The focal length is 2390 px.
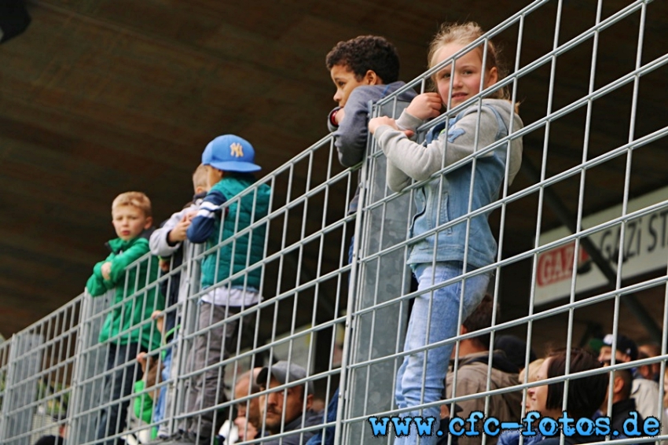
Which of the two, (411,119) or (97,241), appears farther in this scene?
(97,241)

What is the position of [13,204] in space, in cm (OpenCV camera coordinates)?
(-411, -23, 3075)

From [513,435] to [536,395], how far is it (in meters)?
0.82

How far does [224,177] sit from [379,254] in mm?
4773

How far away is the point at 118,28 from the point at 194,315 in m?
11.1

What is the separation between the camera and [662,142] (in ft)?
74.1

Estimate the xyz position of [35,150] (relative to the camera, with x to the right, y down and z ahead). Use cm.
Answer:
(-347, -84, 2786)

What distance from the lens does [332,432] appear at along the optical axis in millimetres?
9016

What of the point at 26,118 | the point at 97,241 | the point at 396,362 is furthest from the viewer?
the point at 97,241

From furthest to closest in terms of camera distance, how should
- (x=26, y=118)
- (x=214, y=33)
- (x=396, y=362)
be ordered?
(x=26, y=118), (x=214, y=33), (x=396, y=362)

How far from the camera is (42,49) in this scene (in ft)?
76.8

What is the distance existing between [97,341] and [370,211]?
5956mm

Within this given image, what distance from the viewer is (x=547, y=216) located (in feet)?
90.2

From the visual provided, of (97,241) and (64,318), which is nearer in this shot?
(64,318)

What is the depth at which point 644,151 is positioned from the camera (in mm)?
22828

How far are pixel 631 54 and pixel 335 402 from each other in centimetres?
1137

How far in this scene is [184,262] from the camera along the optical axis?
12.0m

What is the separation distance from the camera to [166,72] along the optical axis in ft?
77.1

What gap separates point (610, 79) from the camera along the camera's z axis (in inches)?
814

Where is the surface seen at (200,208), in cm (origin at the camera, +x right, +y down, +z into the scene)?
(-64, -7, 1148)

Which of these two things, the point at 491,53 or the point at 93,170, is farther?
the point at 93,170

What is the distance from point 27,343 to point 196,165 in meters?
9.82

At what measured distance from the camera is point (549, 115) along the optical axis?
6.46 m
